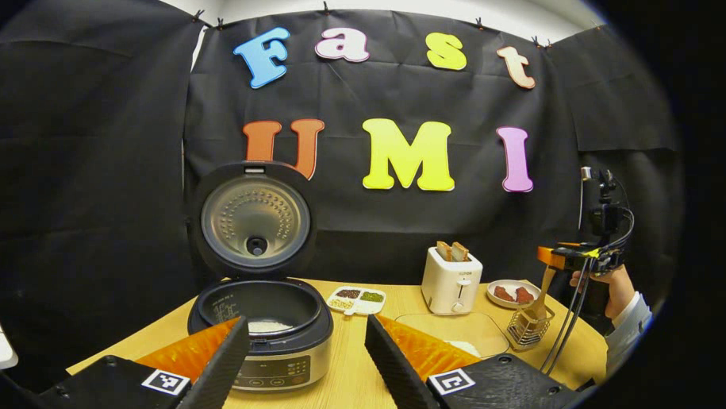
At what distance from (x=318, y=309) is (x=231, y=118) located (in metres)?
0.898

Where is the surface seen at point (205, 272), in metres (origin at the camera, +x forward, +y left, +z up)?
(0.913, 0.680, -0.340)

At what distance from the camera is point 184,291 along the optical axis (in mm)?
803

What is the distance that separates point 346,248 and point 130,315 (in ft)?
2.934

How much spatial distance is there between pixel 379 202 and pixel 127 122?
0.990 meters

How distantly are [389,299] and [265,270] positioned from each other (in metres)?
0.430

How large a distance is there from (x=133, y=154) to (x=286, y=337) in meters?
0.857

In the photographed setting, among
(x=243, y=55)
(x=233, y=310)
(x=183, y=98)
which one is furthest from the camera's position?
(x=243, y=55)

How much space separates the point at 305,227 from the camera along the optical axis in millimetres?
444

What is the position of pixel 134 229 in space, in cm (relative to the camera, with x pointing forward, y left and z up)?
(60.7, 78.1, -9.5)

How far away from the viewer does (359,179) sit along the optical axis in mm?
917

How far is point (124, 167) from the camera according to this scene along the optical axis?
0.559m

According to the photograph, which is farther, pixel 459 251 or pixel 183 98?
pixel 183 98

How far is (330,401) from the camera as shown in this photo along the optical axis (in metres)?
0.280

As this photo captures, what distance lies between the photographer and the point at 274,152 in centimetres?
88.8

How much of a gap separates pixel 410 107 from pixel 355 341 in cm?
90.5

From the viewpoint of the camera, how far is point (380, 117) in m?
0.918

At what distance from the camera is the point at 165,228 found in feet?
2.420

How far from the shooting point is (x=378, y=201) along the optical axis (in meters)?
0.924

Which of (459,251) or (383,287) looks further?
(383,287)

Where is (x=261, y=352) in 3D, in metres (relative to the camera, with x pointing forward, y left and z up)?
(0.238, 0.113, -0.203)

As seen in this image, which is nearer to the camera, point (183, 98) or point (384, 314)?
point (384, 314)

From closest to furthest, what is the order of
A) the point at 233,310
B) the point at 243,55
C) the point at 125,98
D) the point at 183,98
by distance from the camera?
1. the point at 233,310
2. the point at 125,98
3. the point at 183,98
4. the point at 243,55
